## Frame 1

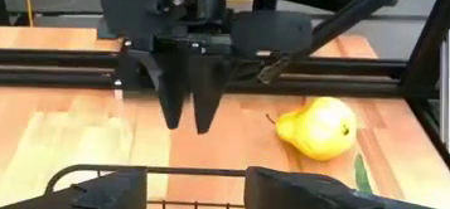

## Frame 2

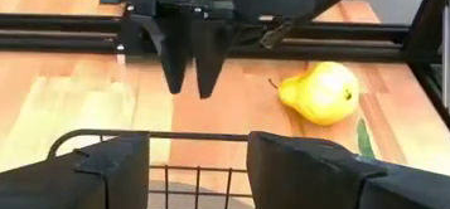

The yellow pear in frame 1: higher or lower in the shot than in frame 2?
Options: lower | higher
lower
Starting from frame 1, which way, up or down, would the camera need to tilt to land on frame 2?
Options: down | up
down
